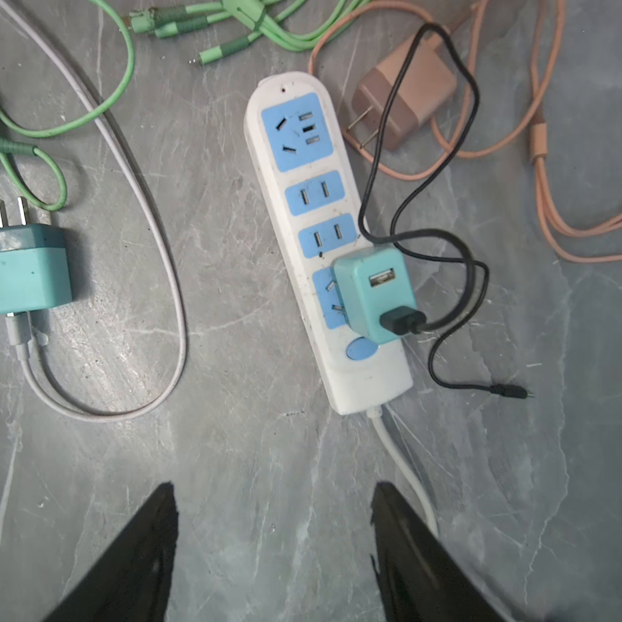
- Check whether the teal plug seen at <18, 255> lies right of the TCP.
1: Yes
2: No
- 2
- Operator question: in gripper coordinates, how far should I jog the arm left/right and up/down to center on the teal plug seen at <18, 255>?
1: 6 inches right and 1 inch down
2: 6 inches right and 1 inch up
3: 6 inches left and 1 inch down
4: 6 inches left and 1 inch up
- 4
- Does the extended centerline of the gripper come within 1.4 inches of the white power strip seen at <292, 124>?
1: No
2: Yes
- 1
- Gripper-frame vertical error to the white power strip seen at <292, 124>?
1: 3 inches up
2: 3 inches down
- 1
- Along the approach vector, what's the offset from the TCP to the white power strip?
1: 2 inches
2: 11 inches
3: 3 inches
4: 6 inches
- 4
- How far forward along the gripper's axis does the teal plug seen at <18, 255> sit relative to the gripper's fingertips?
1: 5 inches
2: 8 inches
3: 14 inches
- 1
